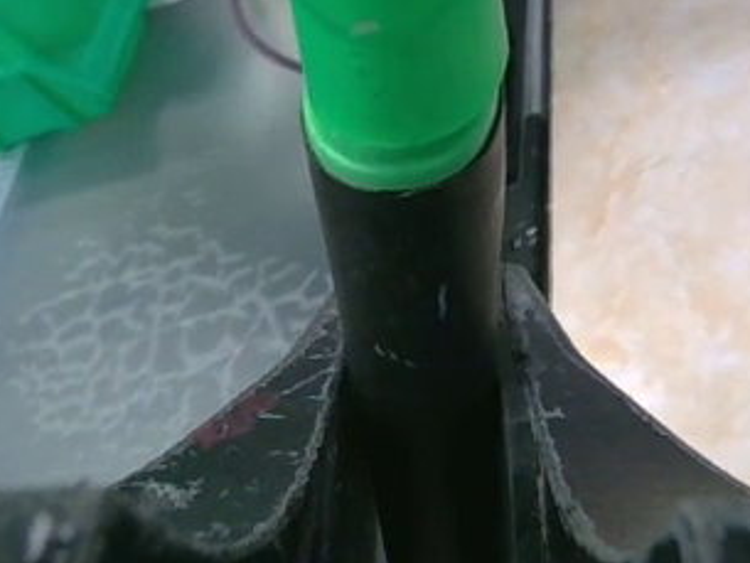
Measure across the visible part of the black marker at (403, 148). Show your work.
Actual span ≈ 1.6 cm
Edge pixels: (313, 162), (500, 135)
Apparent span = √((500 − 313)² + (162 − 135)²) = 189 px
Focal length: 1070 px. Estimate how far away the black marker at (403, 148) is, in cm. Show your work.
Depth = focal length × actual span ÷ apparent span = 1070 × 1.6 ÷ 189 = 9.1 cm
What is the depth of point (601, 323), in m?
0.52
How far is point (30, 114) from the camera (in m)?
0.85
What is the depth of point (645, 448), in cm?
8.5
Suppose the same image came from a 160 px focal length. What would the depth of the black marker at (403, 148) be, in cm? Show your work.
Depth = focal length × actual span ÷ apparent span = 160 × 1.6 ÷ 189 = 1.4 cm
